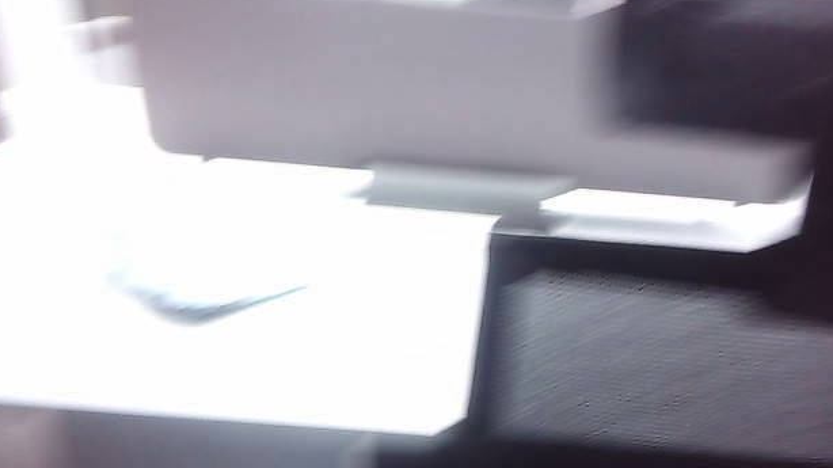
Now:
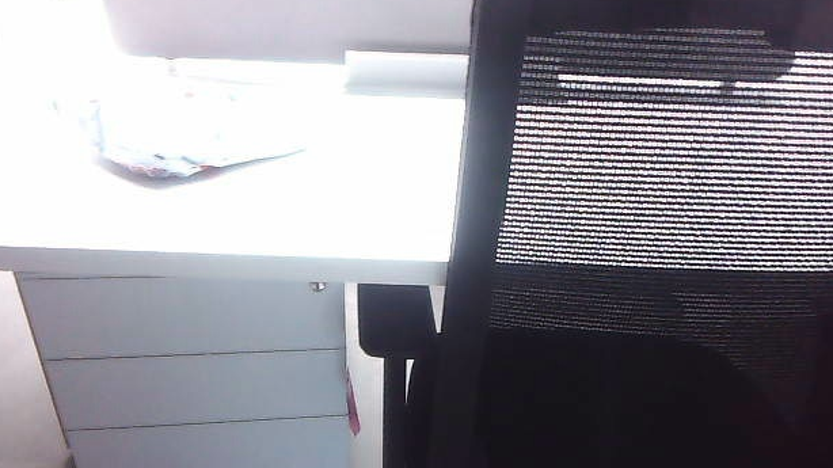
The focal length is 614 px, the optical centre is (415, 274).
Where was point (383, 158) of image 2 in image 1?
[395, 290]
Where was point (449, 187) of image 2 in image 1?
[455, 332]
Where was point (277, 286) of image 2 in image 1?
hidden
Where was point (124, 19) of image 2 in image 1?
[162, 119]
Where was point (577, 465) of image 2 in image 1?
out of view
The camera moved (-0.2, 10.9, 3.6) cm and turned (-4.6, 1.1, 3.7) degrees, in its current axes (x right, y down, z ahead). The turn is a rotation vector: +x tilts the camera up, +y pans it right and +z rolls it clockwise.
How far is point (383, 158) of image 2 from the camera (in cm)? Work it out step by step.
Match in image 1: (395, 290)
Lens distortion: small
With the camera's turn undone = (395, 290) rotated by (4.6, -1.1, -3.7) degrees = (383, 242)
Parallax in y = 242 - 158 = 84 px
Pixels from centre = 242 - 274 = -32 px
Depth = (focal length * move down - pixels from centre * move ahead) / parallax = (614 * 10.9 - (-32) * 3.6) / 84 = (6692.6 - (-115.2)) / 84 = 6807.8 / 84 = 81.0 cm
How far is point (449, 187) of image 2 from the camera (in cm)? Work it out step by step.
Match in image 1: (455, 332)
Lens distortion: small
With the camera's turn undone = (455, 332) rotated by (4.6, -1.1, -3.7) degrees = (445, 280)
Parallax in y = 280 - 187 = 93 px
Pixels from centre = 280 - 274 = 6 px
Depth = (focal length * move down - pixels from centre * move ahead) / parallax = (614 * 10.9 - 6 * 3.6) / 93 = (6692.6 - 21.6) / 93 = 6671 / 93 = 71.7 cm
